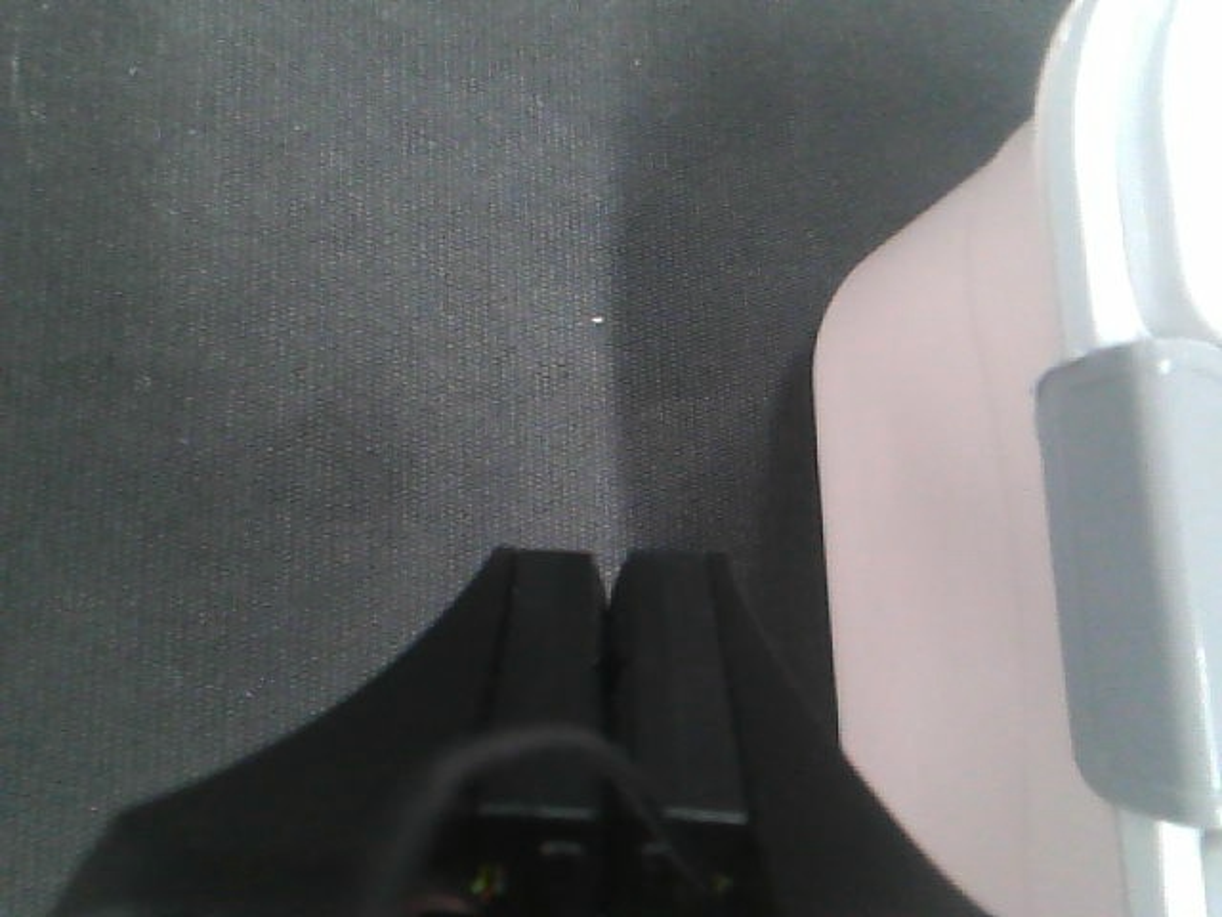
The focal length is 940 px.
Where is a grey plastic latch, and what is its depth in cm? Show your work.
Location: (1131, 415)
Opposite edges: (1130, 344), (1130, 807)
Size in pixels = 807 − 344 = 463 px
True size ≈ 6.5 cm
Depth = focal length × true size / size in pixels = 940 × 6.5 / 463 = 13.2 cm
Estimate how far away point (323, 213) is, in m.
0.270
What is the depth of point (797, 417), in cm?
30.0
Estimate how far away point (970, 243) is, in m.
0.179
